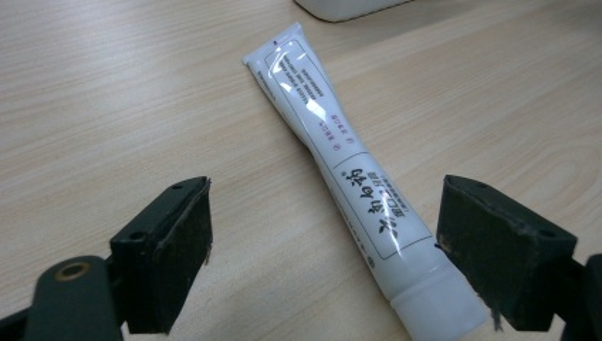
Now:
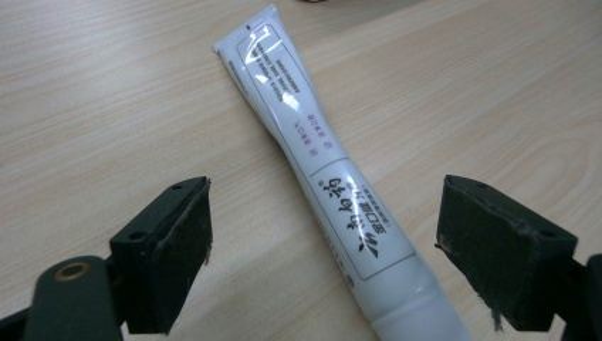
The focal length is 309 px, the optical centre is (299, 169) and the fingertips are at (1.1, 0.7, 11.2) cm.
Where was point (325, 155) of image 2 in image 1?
[347, 149]
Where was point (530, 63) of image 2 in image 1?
[539, 77]
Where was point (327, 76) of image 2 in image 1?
[346, 86]
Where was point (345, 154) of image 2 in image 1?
[366, 149]
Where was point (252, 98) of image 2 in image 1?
[279, 103]
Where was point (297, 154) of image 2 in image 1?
[321, 148]
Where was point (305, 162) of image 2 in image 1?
[329, 156]
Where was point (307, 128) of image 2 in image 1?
[331, 126]
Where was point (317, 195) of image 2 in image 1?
[340, 184]
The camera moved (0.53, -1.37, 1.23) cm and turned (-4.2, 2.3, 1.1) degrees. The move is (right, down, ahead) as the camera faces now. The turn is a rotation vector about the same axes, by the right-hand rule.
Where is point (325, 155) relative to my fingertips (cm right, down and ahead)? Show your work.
Same point in image 1: (347, 149)
Lens distortion: small
Corrected for the turn = (347, 149) rotated by (4.2, -2.3, -1.1) degrees = (334, 125)
Parallax in y = 125 - 155 = -30 px
Pixels from centre = 125 - 169 = -44 px
Depth = (focal length · move down - pixels from centre · move ahead) / parallax = (309 · (-1.37) - (-44) · 1.23) / (-30) = (-423.33 - (-54.12)) / (-30) = -369.21 / (-30) = 12.3 cm
Right of the camera = (x - centre x) · depth / focal length = (325 - 299) · 12.3 / 309 = 1.0 cm
Down from the camera = (y - centre y) · depth / focal length = (155 - 169) · 12.3 / 309 = -0.6 cm
From the fingertips = (right, down, depth) - fingertips = (1.0, -0.6, 12.3) - (1.1, 0.7, 11.2) = (-0.1, -1.3, 1.1) cm
Between the fingers? maybe
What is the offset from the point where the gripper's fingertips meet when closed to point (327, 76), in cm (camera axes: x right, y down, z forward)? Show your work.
Same point in image 1: (346, 86)
Lens distortion: small
Corrected for the turn = (346, 86) rotated by (4.2, -2.3, -1.1) degrees = (332, 61)
Parallax in y = 61 - 76 = -15 px
Pixels from centre = 61 - 169 = -108 px
Depth = (focal length · move down - pixels from centre · move ahead) / parallax = (309 · (-1.37) - (-108) · 1.23) / (-15) = (-423.33 - (-132.84)) / (-15) = -290.49 / (-15) = 19.4 cm
Right of the camera = (x - centre x) · depth / focal length = (327 - 299) · 19.4 / 309 = 1.8 cm
Down from the camera = (y - centre y) · depth / focal length = (76 - 169) · 19.4 / 309 = -5.8 cm
From the fingertips = (right, down, depth) - fingertips = (1.8, -5.8, 19.4) - (1.1, 0.7, 11.2) = (0.7, -6.5, 8.2) cm
Between the fingers? no
